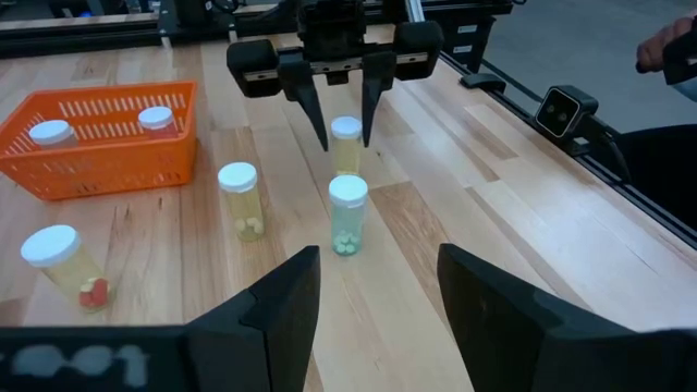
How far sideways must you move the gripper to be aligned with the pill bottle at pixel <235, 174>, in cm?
left 9.2 centimeters

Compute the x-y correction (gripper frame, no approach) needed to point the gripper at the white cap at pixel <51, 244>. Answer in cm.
left 18.1 centimeters and down 3.7 centimeters

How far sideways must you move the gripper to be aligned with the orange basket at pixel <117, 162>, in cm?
left 20.4 centimeters

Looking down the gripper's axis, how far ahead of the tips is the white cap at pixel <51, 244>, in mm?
80 millimeters

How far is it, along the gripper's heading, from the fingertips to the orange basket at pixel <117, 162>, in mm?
185 millimeters

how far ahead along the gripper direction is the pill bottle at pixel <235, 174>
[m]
0.142 meters

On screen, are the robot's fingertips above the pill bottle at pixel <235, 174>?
no

